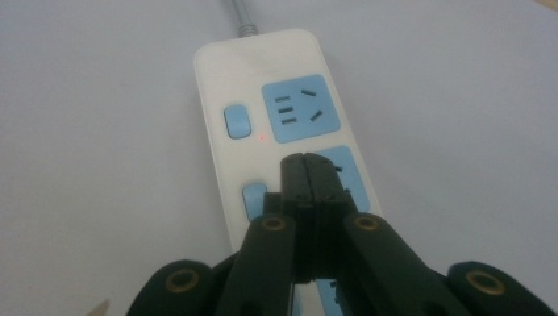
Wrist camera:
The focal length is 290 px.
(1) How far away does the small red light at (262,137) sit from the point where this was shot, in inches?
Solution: 6 inches
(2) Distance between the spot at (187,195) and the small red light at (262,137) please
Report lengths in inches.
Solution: 2 inches
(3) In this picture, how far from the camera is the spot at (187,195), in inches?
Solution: 6 inches
